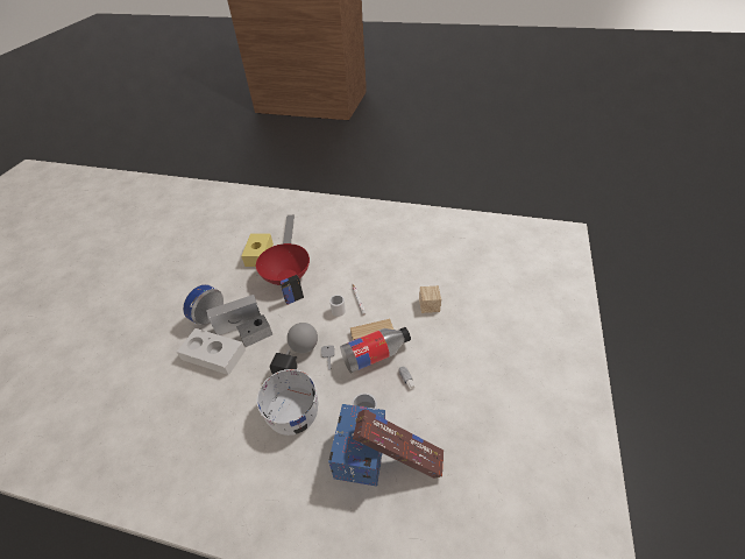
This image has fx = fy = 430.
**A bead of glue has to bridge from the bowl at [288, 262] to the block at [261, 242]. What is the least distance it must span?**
~11 mm

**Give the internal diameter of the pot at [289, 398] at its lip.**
~101 mm

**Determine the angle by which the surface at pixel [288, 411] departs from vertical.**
~90 deg

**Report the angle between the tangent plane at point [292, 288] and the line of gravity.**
~1 deg

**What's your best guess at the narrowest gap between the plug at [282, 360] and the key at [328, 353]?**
~49 mm

